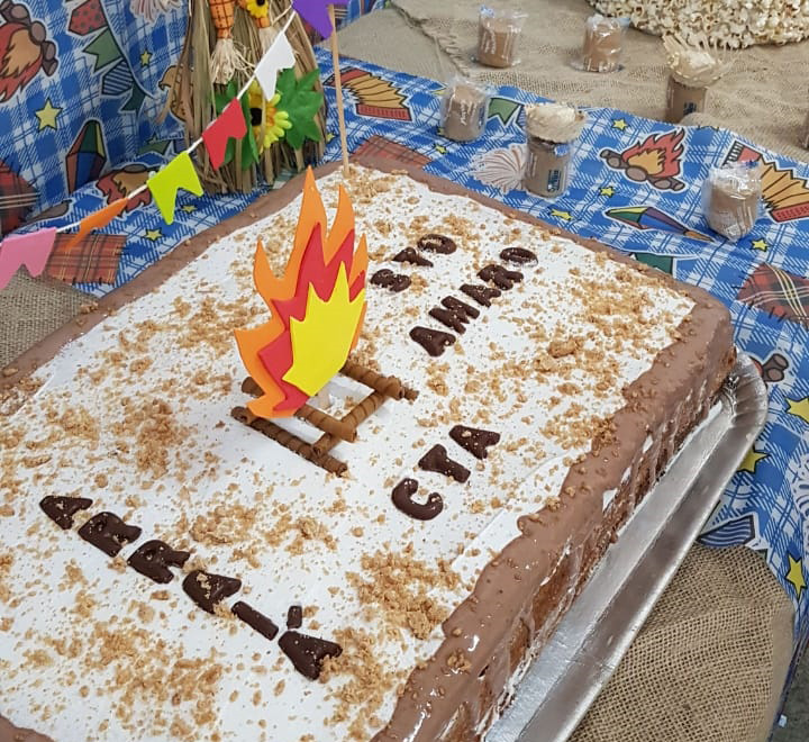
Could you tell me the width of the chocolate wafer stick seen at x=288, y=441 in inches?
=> 0.4 inches
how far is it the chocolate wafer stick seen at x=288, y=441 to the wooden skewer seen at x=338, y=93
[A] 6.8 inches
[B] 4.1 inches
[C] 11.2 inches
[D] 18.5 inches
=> [C]
